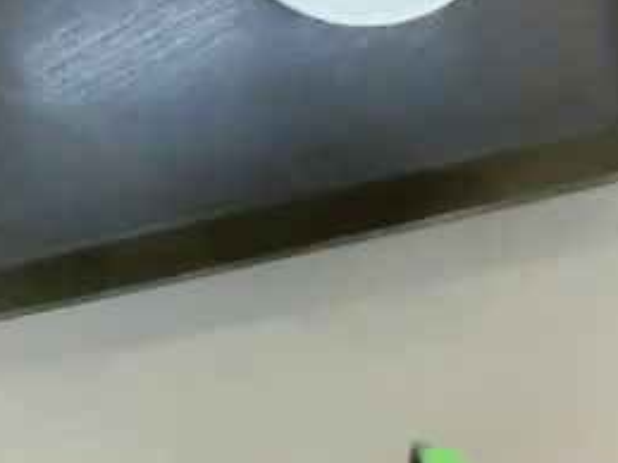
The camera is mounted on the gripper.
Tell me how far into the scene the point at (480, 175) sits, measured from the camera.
37.8 centimeters.
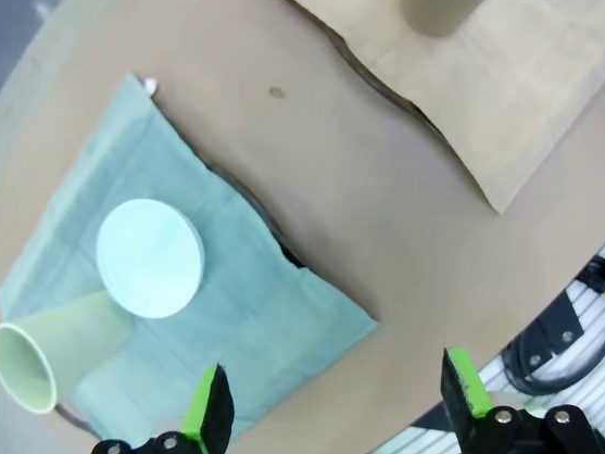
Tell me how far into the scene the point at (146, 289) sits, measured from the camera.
35.5 centimeters.
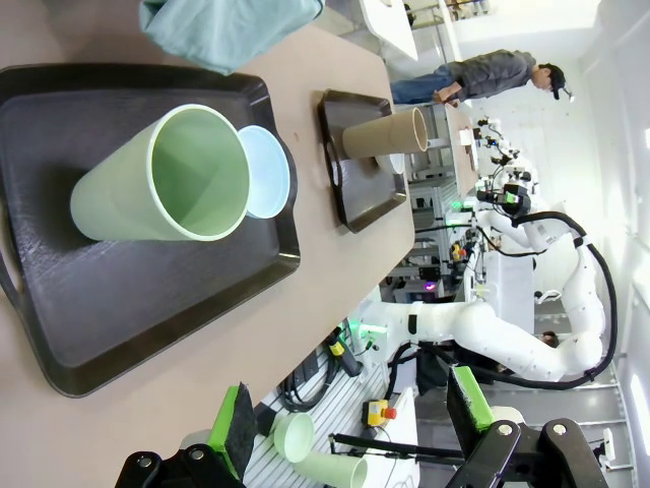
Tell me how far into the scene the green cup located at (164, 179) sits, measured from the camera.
28.8 centimeters.
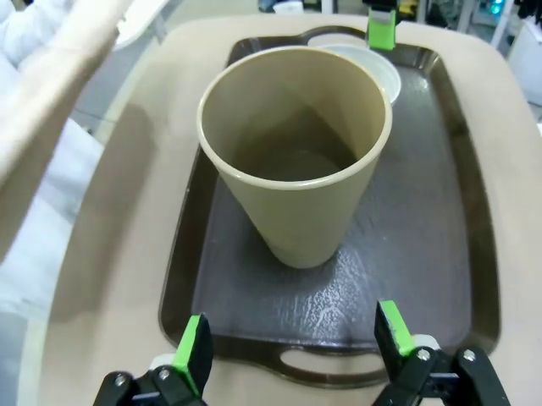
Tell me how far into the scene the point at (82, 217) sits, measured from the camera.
31.3 centimeters.
